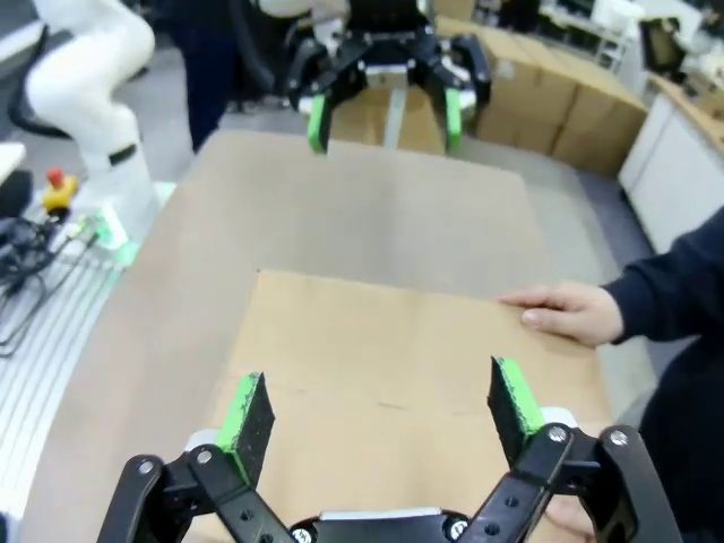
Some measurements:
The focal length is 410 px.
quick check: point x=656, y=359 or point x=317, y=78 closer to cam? point x=317, y=78
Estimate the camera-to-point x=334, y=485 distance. 262 millimetres
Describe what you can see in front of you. A flat piece of brown cardboard lies on a light tabletop, and a person in dark clothing at the right rests a hand on it. My open gripper with green-lined fingers is in the foreground, and another similar gripper is visible at the far side of the table. A white robot arm stands at the left, with cardboard boxes in the background.
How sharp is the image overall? Somewhat blurry, especially the background.
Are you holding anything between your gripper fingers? No, the gripper is open and empty.
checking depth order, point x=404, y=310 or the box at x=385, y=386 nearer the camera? the box at x=385, y=386
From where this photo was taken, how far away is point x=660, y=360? 1533 millimetres
